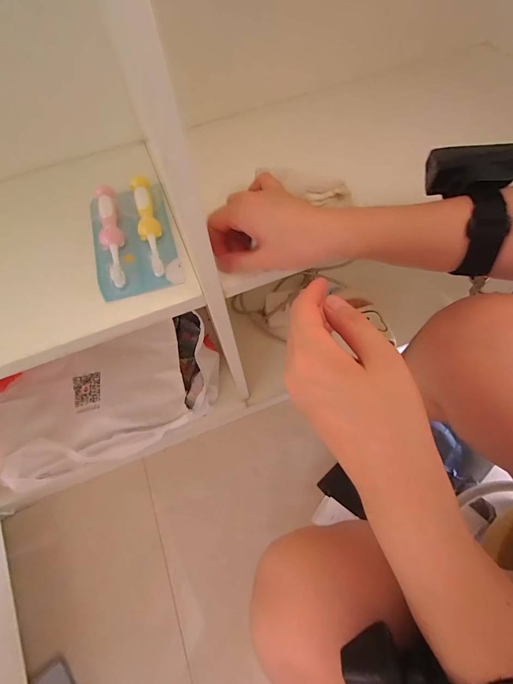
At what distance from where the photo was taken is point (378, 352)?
0.587 ft

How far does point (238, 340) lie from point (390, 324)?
0.330 m

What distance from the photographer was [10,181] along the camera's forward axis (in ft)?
1.364

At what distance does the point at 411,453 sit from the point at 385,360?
4.9 cm

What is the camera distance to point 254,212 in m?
0.254

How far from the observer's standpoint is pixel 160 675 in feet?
1.898

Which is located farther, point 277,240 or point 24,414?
point 24,414

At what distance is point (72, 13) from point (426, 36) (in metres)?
0.475

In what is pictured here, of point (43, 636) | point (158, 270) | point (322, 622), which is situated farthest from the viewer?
point (43, 636)

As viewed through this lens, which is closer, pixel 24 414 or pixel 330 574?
pixel 330 574

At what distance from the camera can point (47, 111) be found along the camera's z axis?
1.334 ft

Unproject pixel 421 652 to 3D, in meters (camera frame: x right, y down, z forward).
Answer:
(0.089, 0.167, 0.170)

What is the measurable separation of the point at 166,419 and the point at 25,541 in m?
0.399

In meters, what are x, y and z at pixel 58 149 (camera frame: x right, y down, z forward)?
(-0.260, -0.253, 0.414)

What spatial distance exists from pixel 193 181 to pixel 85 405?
0.421 meters

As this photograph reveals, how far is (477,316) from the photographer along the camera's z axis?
0.764 ft

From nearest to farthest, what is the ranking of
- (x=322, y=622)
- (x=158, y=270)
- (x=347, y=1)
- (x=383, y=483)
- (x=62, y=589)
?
(x=383, y=483) < (x=322, y=622) < (x=158, y=270) < (x=347, y=1) < (x=62, y=589)

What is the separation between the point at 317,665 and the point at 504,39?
78.3 cm

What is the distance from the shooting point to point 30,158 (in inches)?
16.63

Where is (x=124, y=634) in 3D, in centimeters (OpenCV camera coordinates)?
(-25.3, 56.1, 60.6)

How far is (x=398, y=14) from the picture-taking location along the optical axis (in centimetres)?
44.1

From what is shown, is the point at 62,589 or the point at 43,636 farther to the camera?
the point at 62,589

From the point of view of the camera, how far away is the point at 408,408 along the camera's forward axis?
0.548 feet
